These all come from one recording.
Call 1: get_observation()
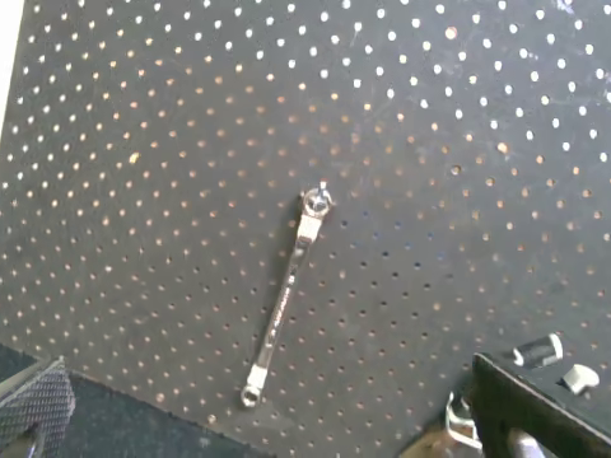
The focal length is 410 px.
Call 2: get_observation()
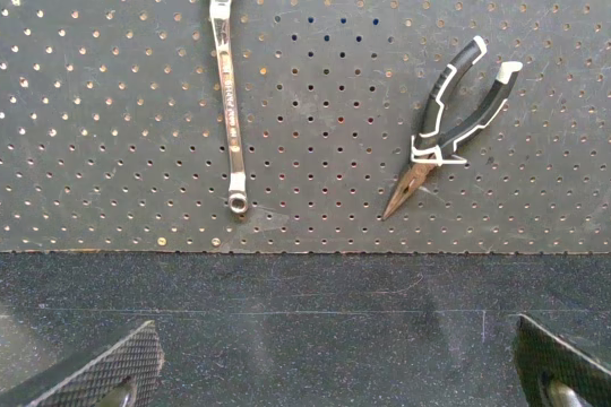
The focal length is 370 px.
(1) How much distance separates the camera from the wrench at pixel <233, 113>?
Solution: Roughly 304 millimetres
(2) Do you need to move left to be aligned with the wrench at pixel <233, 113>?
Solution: Yes
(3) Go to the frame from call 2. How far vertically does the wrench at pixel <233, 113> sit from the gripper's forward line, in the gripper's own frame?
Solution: Up: 6 millimetres
